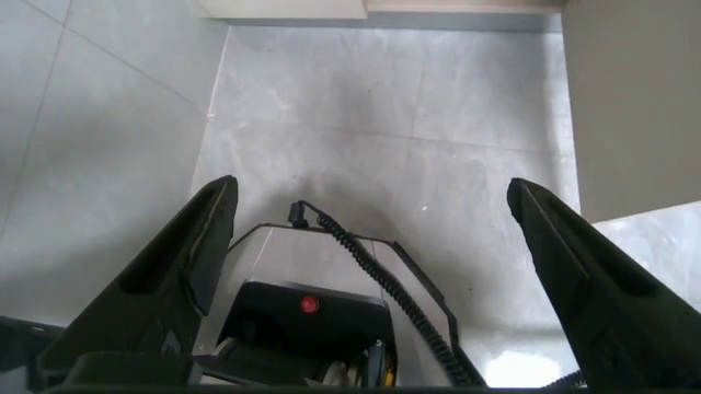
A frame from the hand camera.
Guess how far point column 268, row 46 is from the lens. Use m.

About 0.946 meters from the camera.

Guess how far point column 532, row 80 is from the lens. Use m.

About 0.758 meters from the camera.

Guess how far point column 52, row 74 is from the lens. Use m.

About 0.606 meters from the camera.

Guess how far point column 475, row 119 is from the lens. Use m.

About 0.778 meters from the camera.

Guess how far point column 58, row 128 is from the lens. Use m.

About 0.630 meters from the camera.

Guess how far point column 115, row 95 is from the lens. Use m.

About 0.716 meters from the camera.

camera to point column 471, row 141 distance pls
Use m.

That's 0.773 meters.

